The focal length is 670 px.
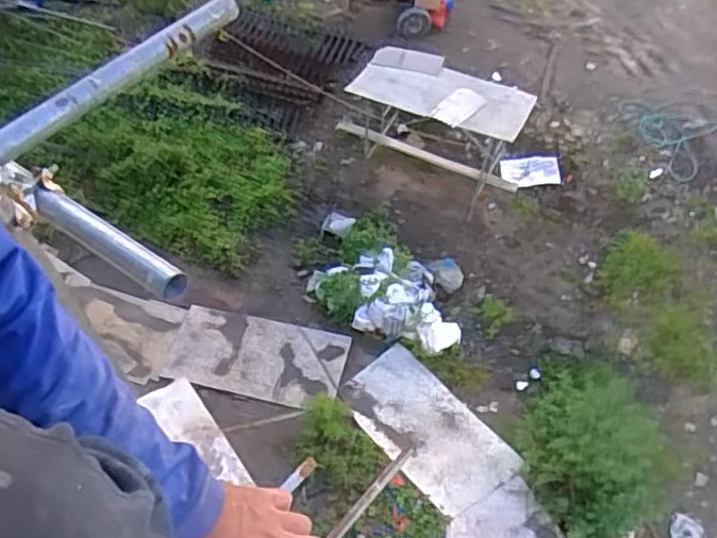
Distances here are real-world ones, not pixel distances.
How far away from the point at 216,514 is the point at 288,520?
0.241 feet

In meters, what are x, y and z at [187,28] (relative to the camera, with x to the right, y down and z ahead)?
(-0.301, -0.424, 1.182)

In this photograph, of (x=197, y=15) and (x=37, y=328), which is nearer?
(x=37, y=328)

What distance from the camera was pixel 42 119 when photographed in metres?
1.03

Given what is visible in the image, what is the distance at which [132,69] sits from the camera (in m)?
1.12

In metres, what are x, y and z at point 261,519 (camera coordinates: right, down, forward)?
(-0.079, 0.202, 0.541)

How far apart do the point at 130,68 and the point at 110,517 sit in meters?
1.03

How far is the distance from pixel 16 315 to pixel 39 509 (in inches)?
9.59

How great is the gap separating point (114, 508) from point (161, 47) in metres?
1.07

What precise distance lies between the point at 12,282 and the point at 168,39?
2.797 feet

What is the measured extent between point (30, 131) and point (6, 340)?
2.365ft

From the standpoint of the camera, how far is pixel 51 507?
21.1 centimetres

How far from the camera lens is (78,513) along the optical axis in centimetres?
21.9

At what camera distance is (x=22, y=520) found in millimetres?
203

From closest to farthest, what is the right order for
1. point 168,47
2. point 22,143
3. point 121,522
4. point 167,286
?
1. point 121,522
2. point 167,286
3. point 22,143
4. point 168,47

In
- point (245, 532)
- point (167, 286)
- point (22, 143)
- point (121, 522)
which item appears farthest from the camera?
point (22, 143)

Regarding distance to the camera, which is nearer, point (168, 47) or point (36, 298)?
point (36, 298)

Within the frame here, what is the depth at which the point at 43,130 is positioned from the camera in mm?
1049

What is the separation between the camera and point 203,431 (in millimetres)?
620

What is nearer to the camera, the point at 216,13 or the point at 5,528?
the point at 5,528

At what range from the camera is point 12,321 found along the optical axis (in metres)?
0.41

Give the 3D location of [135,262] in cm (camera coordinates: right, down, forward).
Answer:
(-31.3, -1.0, 94.1)

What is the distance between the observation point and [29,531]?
0.20 meters
